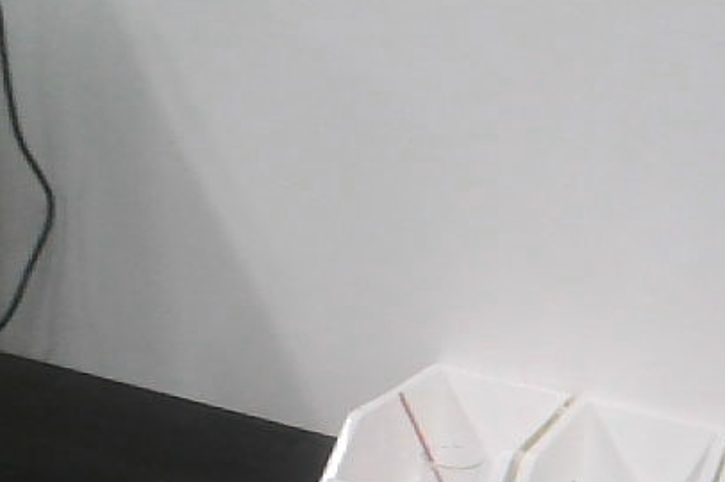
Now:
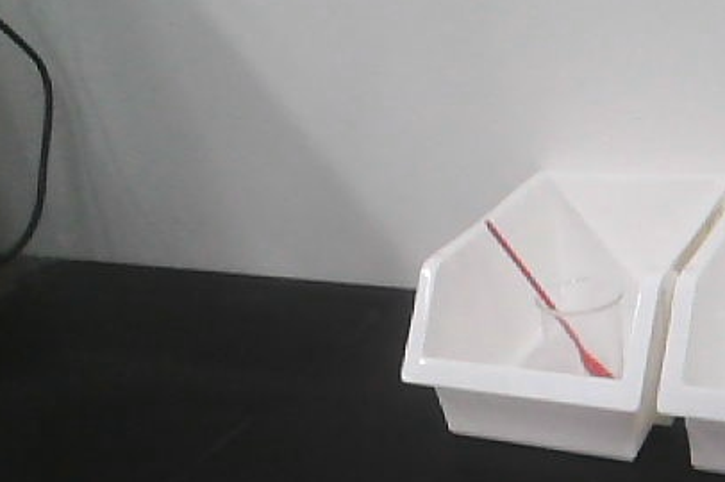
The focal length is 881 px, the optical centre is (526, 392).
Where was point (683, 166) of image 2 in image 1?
[536, 381]
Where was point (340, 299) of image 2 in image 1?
[253, 427]
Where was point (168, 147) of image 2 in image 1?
[137, 283]
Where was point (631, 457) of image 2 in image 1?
out of view
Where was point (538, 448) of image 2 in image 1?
out of view
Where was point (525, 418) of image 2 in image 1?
out of view
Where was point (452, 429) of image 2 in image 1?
out of view
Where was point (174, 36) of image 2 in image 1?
[171, 207]
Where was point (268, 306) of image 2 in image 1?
[192, 422]
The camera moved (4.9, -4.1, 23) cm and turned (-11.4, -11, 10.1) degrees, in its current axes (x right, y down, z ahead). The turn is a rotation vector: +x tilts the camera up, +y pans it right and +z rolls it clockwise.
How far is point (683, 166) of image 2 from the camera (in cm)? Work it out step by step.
Match in image 1: (536, 381)
Lens distortion: small
Without the rotation = (536, 381) rotated by (11.4, 11, -10.1) degrees = (691, 184)
Parallax in y = 184 - 166 = 18 px
Pixels from centre = 184 - 392 = -208 px
Depth = (focal length * move down - pixels from centre * move ahead) / parallax = (881 * (-4.1) - (-208) * 23) / 18 = (-3612.1 - (-4784)) / 18 = 1171.9 / 18 = 65.1 cm
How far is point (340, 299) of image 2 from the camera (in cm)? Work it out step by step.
Match in image 1: (253, 427)
Lens distortion: small
Without the rotation = (253, 427) rotated by (11.4, 11, -10.1) degrees = (423, 284)
Parallax in x = 423 - 340 = 83 px
Pixels from centre = 423 - 526 = -103 px
Depth = (focal length * move right - pixels from centre * move ahead) / parallax = (881 * 4.9 - (-103) * 23) / 83 = (4316.9 - (-2369)) / 83 = 6685.9 / 83 = 80.6 cm
